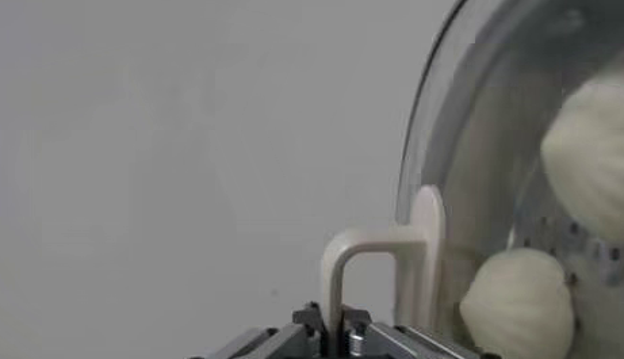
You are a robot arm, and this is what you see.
point x=18, y=275 depth (from camera): 51 cm.
lens-to-point x=267, y=325 distance: 52 cm.
camera depth of point x=209, y=305: 51 cm.
point x=561, y=302 distance from lens: 25 cm.
